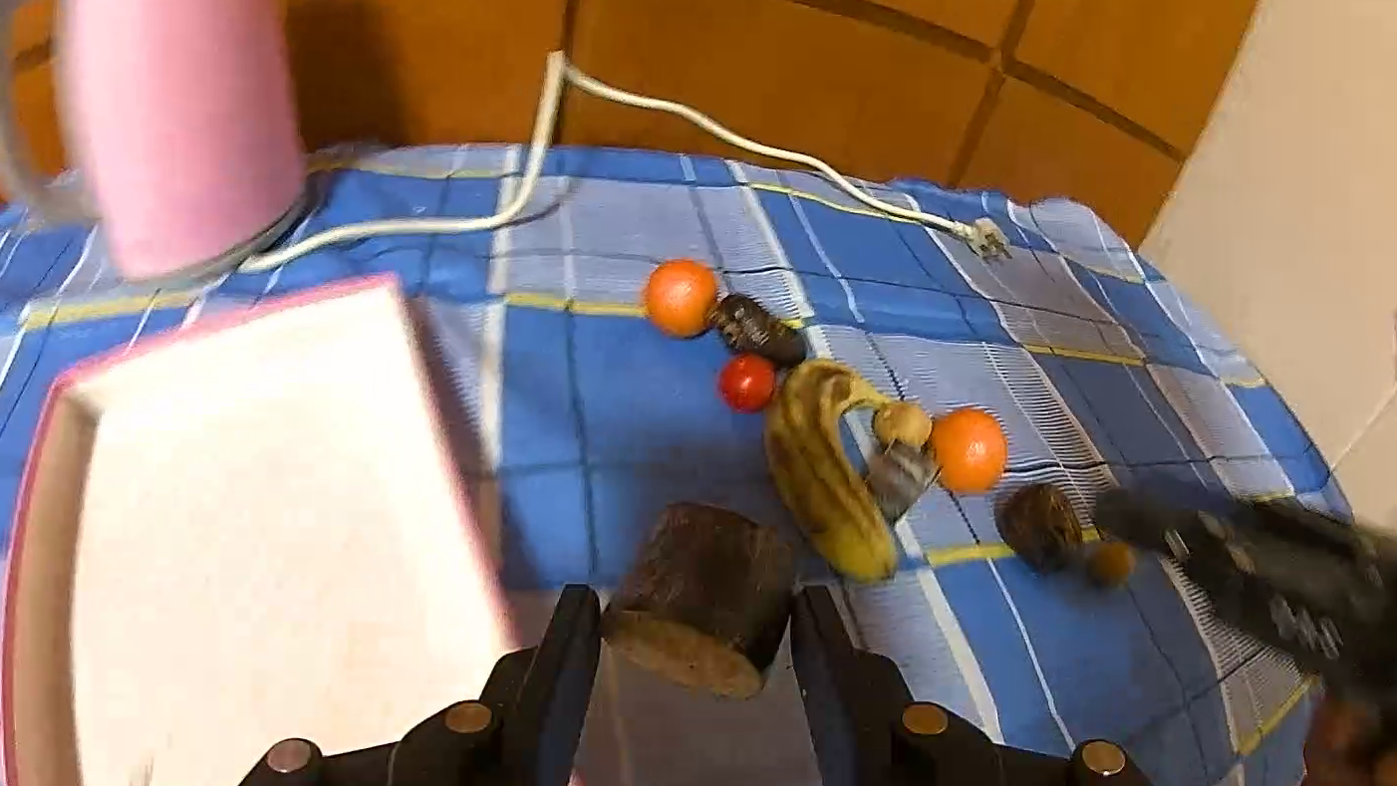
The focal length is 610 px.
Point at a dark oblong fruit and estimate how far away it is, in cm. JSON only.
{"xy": [757, 328], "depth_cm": 28.4}
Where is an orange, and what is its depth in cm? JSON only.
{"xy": [967, 449], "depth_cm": 26.2}
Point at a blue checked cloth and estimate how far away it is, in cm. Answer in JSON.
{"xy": [618, 422], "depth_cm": 25.9}
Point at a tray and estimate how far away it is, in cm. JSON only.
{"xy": [229, 502], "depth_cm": 18.7}
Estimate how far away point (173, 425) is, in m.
0.201
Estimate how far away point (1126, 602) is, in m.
0.250
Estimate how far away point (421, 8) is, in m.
0.341
